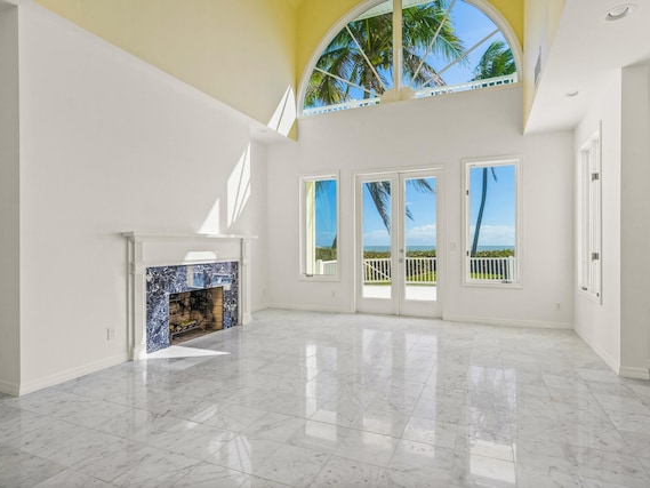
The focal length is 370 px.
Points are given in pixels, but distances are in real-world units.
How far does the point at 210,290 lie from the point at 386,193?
3.17 meters

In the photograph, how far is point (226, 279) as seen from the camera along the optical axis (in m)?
5.41

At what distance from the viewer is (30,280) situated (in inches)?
125

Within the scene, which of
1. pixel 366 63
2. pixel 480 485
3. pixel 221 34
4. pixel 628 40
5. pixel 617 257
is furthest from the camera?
pixel 366 63

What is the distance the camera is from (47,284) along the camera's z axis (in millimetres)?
3288

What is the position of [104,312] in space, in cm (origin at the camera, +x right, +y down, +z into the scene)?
(-215, 67, 375)

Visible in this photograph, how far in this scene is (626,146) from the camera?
325cm

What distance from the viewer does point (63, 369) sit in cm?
340

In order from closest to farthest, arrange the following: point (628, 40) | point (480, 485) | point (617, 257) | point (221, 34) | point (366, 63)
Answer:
point (480, 485)
point (628, 40)
point (617, 257)
point (221, 34)
point (366, 63)

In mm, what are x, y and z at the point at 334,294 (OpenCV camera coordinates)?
(166, 878, 6526)

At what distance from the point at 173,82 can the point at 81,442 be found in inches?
149

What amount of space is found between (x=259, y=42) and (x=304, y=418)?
5.47 m

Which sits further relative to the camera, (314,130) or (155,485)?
(314,130)

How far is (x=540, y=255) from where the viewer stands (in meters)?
5.18

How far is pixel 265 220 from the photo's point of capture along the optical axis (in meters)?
6.95

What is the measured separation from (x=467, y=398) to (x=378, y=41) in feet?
18.9

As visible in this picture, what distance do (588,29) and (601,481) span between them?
2.97 meters

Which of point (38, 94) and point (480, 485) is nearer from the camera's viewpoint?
point (480, 485)

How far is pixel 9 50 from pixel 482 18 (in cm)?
585

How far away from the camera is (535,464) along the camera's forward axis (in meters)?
1.97

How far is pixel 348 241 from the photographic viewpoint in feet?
21.0

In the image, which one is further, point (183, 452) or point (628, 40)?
point (628, 40)

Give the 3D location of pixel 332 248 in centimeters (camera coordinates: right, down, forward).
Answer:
(15, 8, 659)
